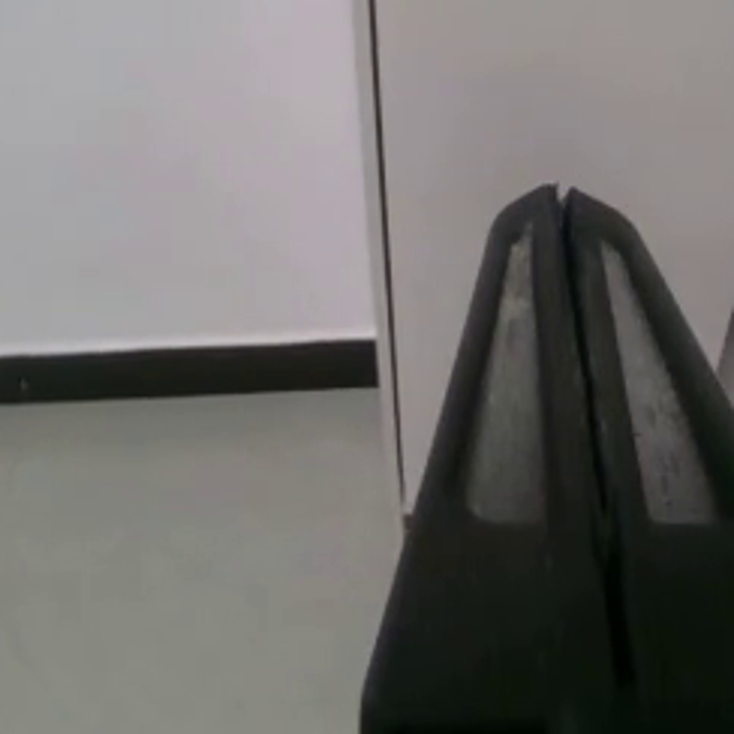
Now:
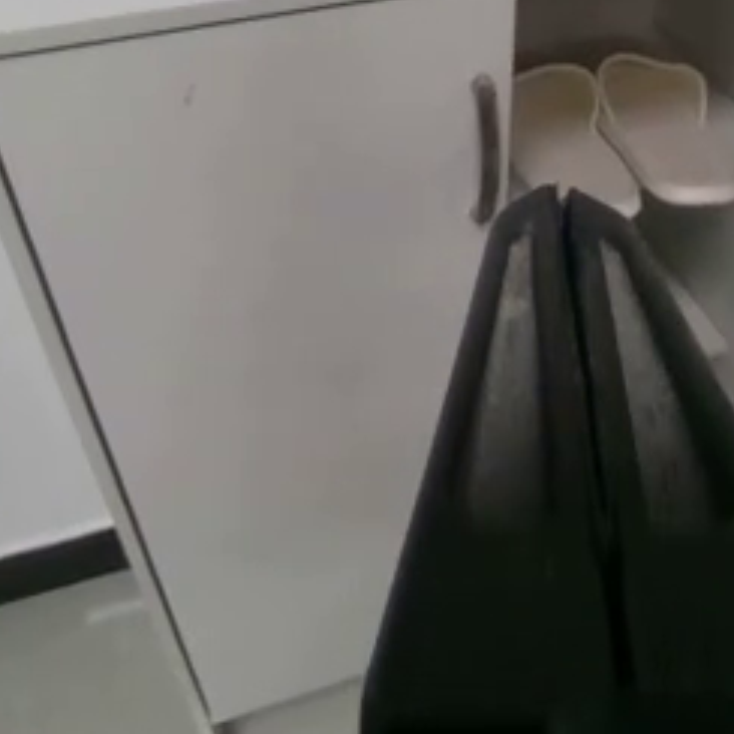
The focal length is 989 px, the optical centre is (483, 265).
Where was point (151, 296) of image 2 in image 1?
out of view
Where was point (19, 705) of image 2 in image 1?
[229, 488]
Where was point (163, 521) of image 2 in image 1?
[423, 257]
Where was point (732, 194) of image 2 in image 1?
out of view
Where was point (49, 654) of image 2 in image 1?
[262, 452]
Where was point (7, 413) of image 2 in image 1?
[270, 206]
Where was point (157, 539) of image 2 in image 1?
[413, 277]
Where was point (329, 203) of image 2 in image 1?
out of view
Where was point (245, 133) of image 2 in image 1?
out of view
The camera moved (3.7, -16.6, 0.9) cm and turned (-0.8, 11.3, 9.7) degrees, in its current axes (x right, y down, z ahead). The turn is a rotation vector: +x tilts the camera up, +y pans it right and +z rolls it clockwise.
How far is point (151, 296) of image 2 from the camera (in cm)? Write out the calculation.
In image 1: out of view, so can't triangulate
Depth by eye ≈ 53.0 cm
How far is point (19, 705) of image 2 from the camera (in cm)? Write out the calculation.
In image 1: (229, 488)
Lens distortion: small
Corrected for the turn = (229, 488) rotated by (0.8, -11.3, -9.7) degrees = (54, 548)
Shift in y = 548 - 705 = -157 px
Pixels from centre = 548 - 265 = 283 px
Depth = (focal length * move down - pixels from centre * move ahead) / shift = (989 * (-16.6) - 283 * 0.9) / (-157) = (-16417.4 - 254.7) / (-157) = -16672.1 / (-157) = 106.2 cm
